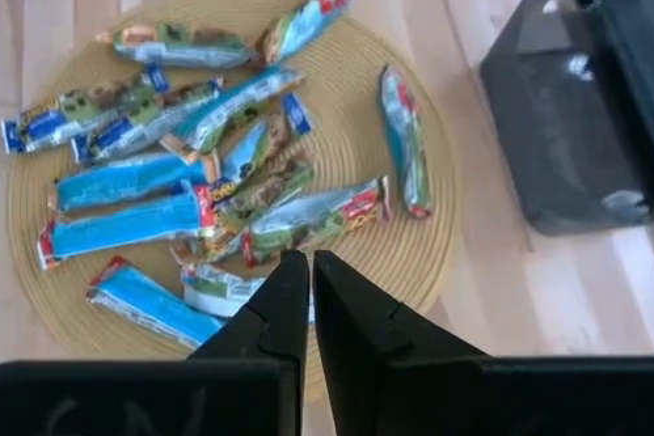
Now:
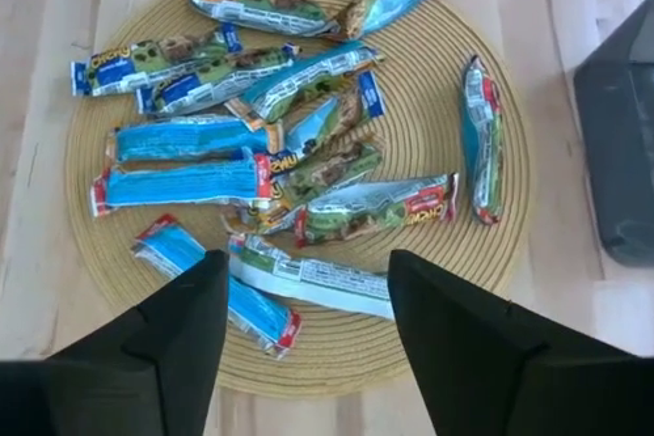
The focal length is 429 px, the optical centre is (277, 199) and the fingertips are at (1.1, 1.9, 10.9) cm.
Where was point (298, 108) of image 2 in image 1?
[229, 136]
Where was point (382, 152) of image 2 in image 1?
[314, 166]
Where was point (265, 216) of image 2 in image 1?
[212, 244]
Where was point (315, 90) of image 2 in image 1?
[244, 117]
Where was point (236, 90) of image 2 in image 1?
[168, 127]
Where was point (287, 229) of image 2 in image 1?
[235, 253]
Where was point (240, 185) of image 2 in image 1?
[183, 218]
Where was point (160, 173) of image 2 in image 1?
[104, 218]
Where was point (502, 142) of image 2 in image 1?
[422, 141]
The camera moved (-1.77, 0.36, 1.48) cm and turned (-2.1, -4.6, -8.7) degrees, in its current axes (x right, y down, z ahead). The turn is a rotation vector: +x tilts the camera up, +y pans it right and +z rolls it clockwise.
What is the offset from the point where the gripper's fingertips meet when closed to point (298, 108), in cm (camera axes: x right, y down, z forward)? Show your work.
In image 1: (229, 136)
Lens distortion: small
With the camera's turn undone = (229, 136) rotated by (2.1, 4.6, 8.7) degrees = (275, 116)
Disparity in x = 275 - 298 = -23 px
Pixels from centre = 275 - 277 = -2 px
Depth = (focal length × move right - pixels from centre × move ahead) / disparity = (429 × (-1.77) - (-2) × 1.48) / (-23) = (-759.33 - (-2.96)) / (-23) = -756.37 / (-23) = 32.9 cm
Right of the camera = (x - centre x) × depth / focal length = (298 - 277) × 32.9 / 429 = 1.6 cm
Down from the camera = (y - centre y) × depth / focal length = (108 - 199) × 32.9 / 429 = -7.0 cm
Offset = (right, down, depth) - fingertips = (1.6, -7.0, 32.9) - (1.1, 1.9, 10.9) = (0.5, -8.9, 22.0) cm
Would the fingertips close on that exact spot? no
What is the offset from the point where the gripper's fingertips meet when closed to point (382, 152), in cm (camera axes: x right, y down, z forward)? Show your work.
In image 1: (314, 166)
Lens distortion: small
With the camera's turn undone = (314, 166) rotated by (2.1, 4.6, 8.7) degrees = (355, 158)
Disparity in x = 355 - 382 = -27 px
Pixels from centre = 355 - 277 = 78 px
Depth = (focal length × move right - pixels from centre × move ahead) / disparity = (429 × (-1.77) - 78 × 1.48) / (-27) = (-759.33 - 115.44) / (-27) = -874.77 / (-27) = 32.4 cm
Right of the camera = (x - centre x) × depth / focal length = (382 - 277) × 32.4 / 429 = 7.9 cm
Down from the camera = (y - centre y) × depth / focal length = (152 - 199) × 32.4 / 429 = -3.5 cm
Offset = (right, down, depth) - fingertips = (7.9, -3.5, 32.4) - (1.1, 1.9, 10.9) = (6.8, -5.4, 21.5) cm
Would the fingertips close on that exact spot? no
